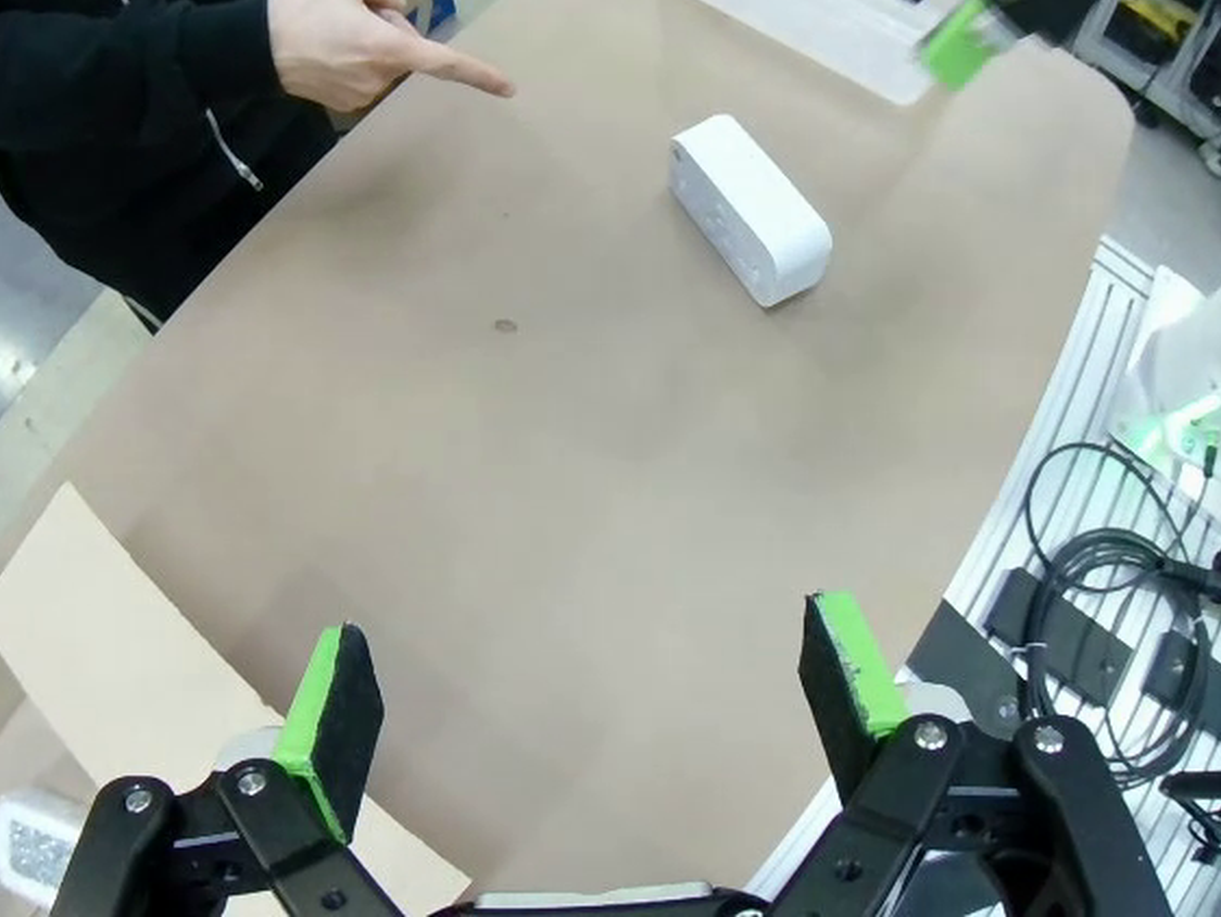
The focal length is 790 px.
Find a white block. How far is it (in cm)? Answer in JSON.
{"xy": [750, 205], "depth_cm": 50.0}
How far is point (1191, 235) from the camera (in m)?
1.51
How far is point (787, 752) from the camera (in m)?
0.44
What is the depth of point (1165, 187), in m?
1.56
